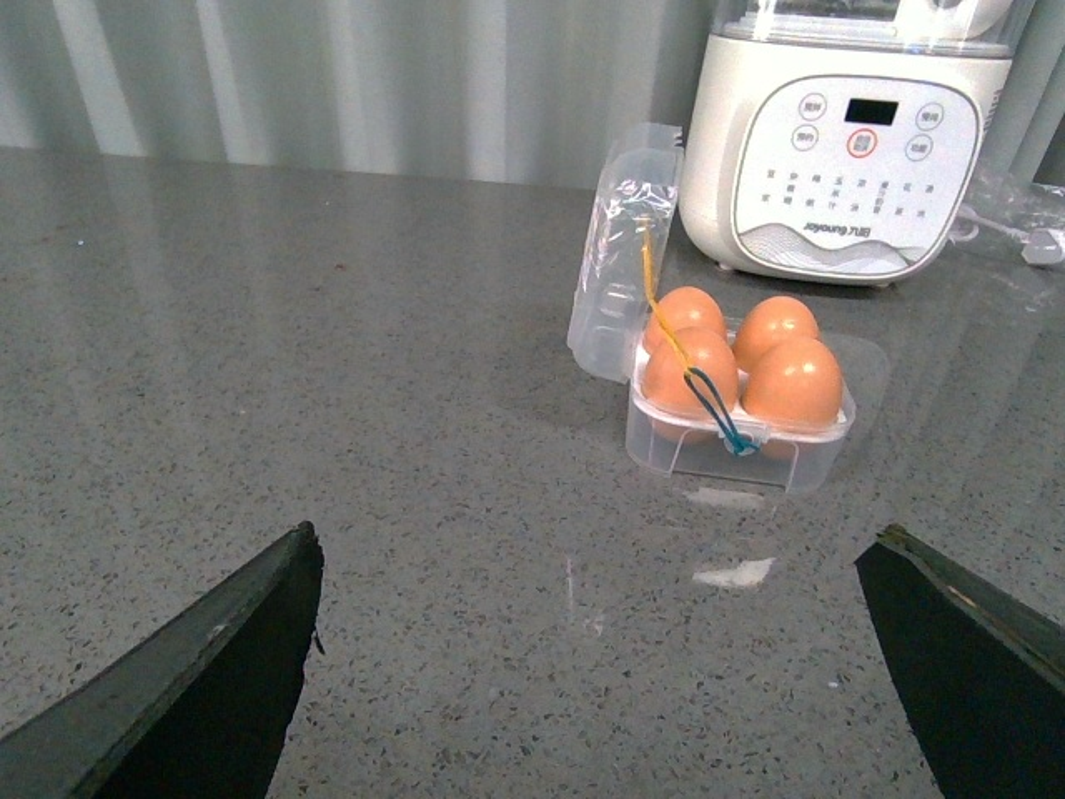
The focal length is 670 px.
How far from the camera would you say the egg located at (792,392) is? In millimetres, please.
285
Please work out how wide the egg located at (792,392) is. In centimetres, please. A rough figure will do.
4
